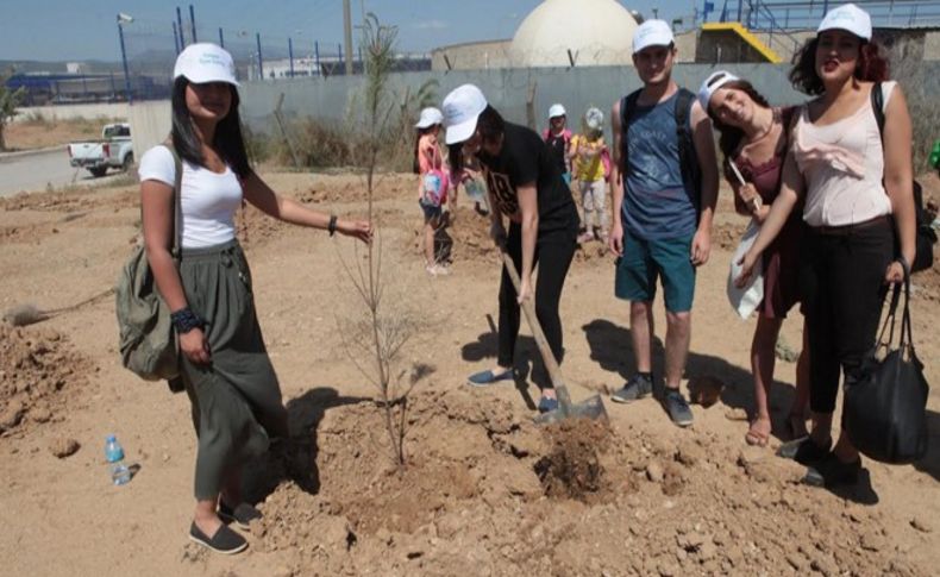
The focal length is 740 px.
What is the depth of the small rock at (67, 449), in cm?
364.6
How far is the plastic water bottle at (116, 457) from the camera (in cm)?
354.3
